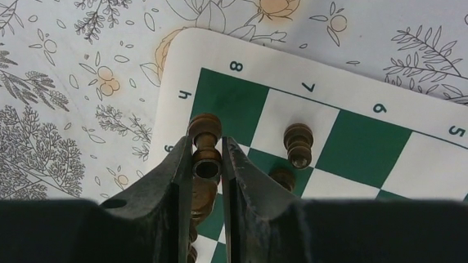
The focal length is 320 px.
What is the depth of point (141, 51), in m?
0.176
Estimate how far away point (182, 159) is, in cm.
11.2
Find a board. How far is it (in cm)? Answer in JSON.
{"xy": [390, 141], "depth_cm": 16.3}
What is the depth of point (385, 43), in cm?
14.9
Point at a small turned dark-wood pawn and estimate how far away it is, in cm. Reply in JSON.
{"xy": [298, 133], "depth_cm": 16.2}
